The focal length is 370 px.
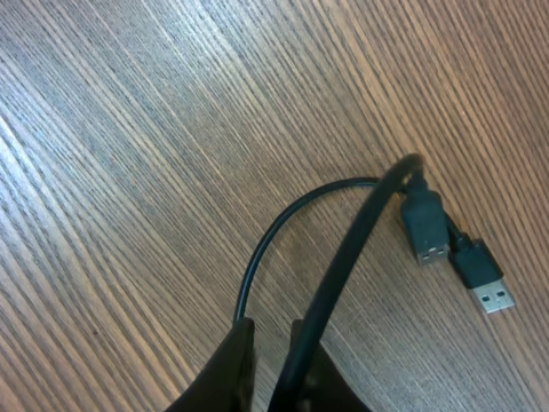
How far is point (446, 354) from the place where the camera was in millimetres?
167

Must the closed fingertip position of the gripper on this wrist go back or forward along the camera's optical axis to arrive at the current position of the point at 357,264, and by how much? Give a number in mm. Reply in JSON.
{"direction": "forward", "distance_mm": 64}

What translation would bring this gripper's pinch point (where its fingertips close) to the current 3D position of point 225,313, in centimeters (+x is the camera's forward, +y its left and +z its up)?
(6.8, 2.1, -1.3)

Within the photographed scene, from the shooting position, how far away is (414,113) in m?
0.15

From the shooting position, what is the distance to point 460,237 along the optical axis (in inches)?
6.07

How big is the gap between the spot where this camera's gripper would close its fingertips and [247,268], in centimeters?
6.4

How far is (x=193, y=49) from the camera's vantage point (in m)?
0.14

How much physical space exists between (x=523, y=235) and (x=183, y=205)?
14.5cm

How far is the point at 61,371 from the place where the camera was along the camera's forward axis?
0.17 meters

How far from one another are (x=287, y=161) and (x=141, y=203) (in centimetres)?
6.3

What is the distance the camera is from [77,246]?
0.515 ft

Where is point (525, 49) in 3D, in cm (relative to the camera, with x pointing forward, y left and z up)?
(14.3, -9.8, 6.1)

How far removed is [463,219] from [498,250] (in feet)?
0.07

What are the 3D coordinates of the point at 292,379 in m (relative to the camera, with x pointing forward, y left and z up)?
(0.069, -0.003, -0.032)

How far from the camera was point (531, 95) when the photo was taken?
14.6 cm

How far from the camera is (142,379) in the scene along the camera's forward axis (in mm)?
169

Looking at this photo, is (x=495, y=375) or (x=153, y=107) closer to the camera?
(x=153, y=107)

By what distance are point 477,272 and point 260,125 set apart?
4.31 inches

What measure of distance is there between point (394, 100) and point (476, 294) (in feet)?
0.30

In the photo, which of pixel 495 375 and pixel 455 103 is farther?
pixel 495 375

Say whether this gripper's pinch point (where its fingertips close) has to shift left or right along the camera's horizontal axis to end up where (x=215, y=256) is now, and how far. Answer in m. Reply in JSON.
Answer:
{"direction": "left", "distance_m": 0.024}

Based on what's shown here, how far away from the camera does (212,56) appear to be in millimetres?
143

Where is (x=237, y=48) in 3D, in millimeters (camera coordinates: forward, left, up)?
(143, 14, 61)

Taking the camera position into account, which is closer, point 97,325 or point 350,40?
point 350,40

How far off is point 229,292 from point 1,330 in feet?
0.34
